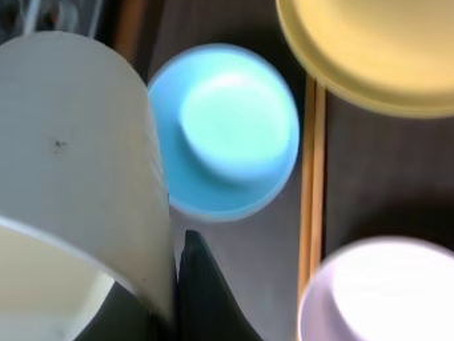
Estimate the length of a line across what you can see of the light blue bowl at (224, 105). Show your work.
Actual size ≈ 12.9 cm
Opposite edges: (211, 44), (245, 217)
Size in the image = √((245 - 211)² + (217 - 44)²) = 176 px
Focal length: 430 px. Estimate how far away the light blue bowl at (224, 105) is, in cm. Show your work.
Distance from the camera = focal length · actual size / size in the image = 430 · 12.9 / 176 = 31.5 cm
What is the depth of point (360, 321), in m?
0.295
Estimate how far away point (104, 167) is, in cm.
8.2
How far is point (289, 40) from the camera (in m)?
0.312
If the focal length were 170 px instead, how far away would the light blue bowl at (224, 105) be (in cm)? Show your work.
Distance from the camera = focal length · actual size / size in the image = 170 · 12.9 / 176 = 12.5 cm
